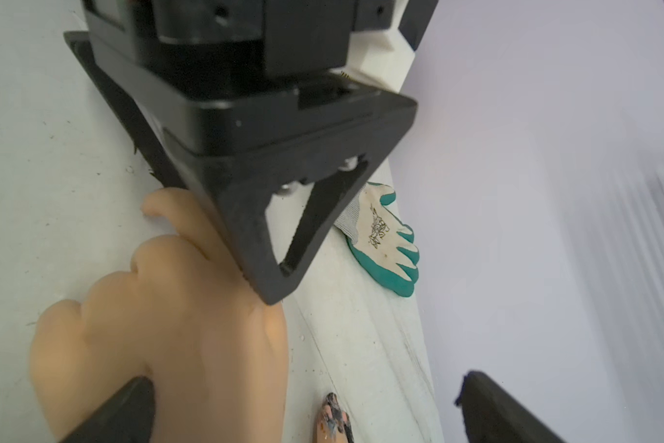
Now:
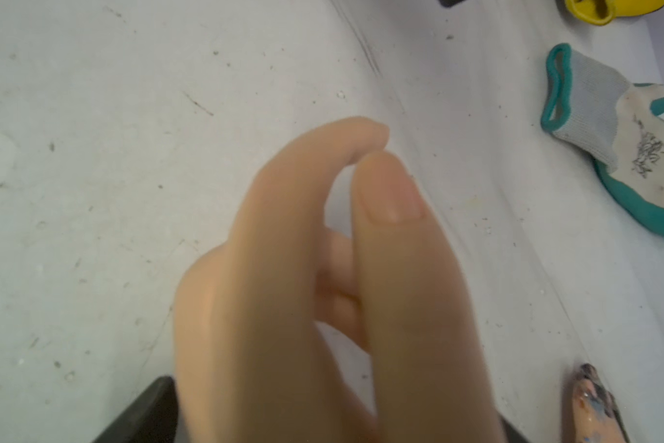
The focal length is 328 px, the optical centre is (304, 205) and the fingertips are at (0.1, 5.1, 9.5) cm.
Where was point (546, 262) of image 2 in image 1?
[307, 314]
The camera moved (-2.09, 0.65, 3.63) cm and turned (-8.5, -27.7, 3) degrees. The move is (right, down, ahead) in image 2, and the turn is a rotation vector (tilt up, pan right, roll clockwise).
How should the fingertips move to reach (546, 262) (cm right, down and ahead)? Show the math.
Same point in image 1: (307, 314)
Lens distortion: small
With the camera's turn undone = (307, 314) rotated by (8.5, 27.7, -3) degrees = (482, 267)
Disparity in x = 482 - 546 = -64 px
Pixels from centre = 482 - 304 = 178 px
Depth = (focal length * move right - pixels from centre * move ahead) / disparity = (328 * (-2.09) - 178 * 3.63) / (-64) = (-685.52 - 646.14) / (-64) = -1331.66 / (-64) = 20.8 cm
Right of the camera ~ 15.4 cm
Down from the camera ~ 3.4 cm
From the fingertips = (right, down, depth) - fingertips = (15.4, 3.4, 20.8) - (0.1, 5.1, 9.5) = (15.3, -1.7, 11.3) cm
Between the fingers? no
